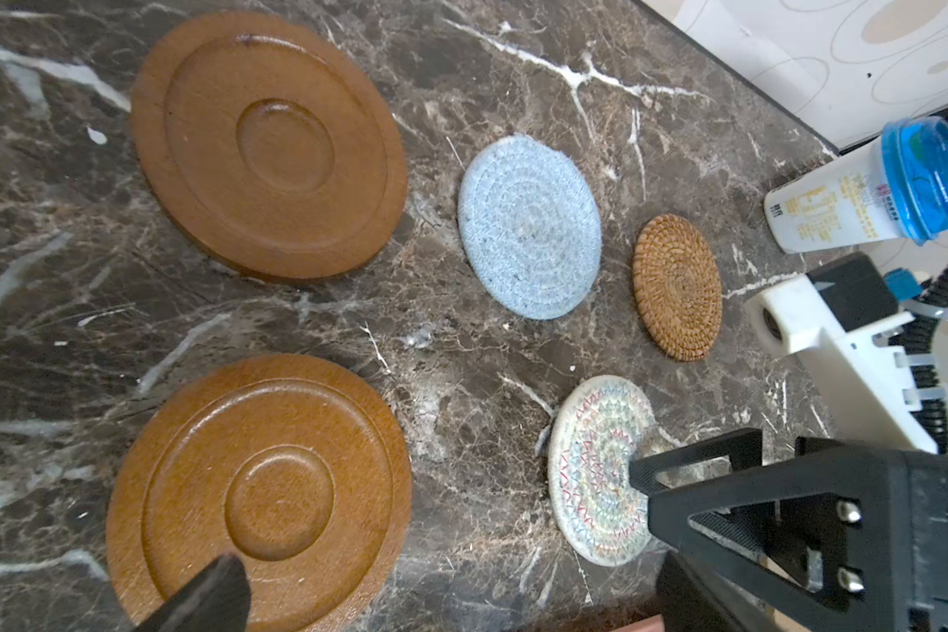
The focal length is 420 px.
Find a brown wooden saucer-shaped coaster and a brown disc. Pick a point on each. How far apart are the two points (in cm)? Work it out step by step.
Brown wooden saucer-shaped coaster: at (266, 470), depth ≈ 16.5 cm
Brown disc: at (266, 134), depth ≈ 17.9 cm
Offset across the image ≈ 13.1 cm
Depth offset = 17.9 - 16.5 = 1.4 cm
Distance = sqrt(offset across the image^2 + depth offset^2) = sqrt(13.1^2 + 1.4^2) = 13.2 cm
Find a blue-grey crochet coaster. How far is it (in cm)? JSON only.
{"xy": [530, 230], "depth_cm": 24.6}
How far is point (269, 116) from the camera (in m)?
0.180
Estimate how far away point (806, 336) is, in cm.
19.3
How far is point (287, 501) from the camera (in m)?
0.168
